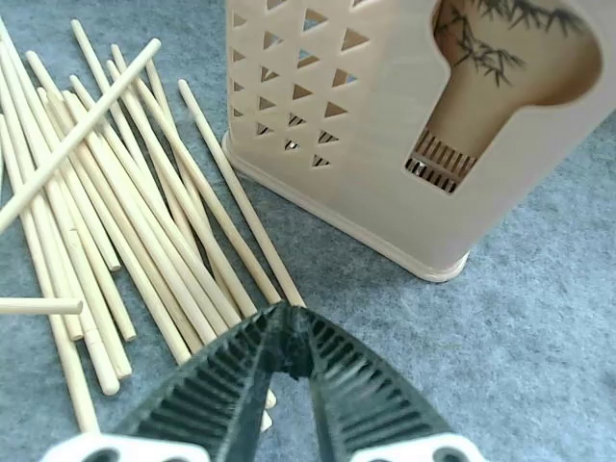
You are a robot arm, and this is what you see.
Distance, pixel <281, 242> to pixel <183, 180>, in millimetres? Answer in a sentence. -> Going straight from pixel <281, 242> to pixel <183, 180> covers 58 millimetres.
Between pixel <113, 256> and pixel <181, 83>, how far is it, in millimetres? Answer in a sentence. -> Pixel <113, 256> lies at a distance from pixel <181, 83> of about 119 millimetres.
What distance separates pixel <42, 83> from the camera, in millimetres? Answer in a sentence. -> Judging by eye, pixel <42, 83> is 229 millimetres from the camera.
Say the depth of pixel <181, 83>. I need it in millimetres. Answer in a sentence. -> In camera coordinates, pixel <181, 83> has a depth of 253 millimetres.
